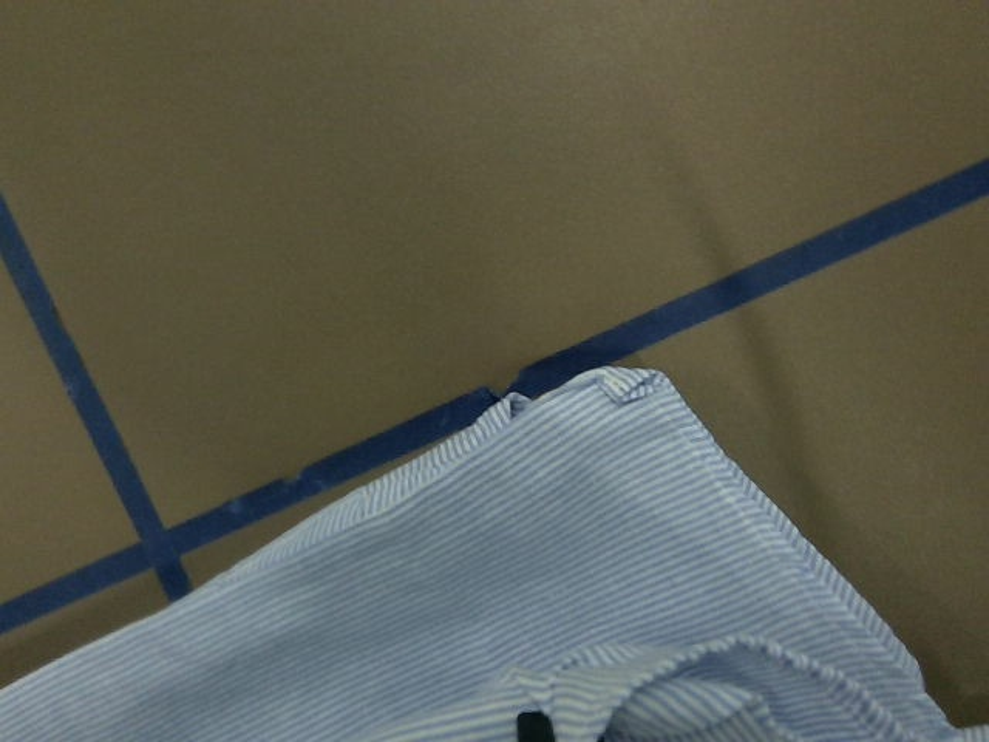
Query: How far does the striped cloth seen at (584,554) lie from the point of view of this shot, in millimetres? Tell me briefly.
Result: Around 210 millimeters.
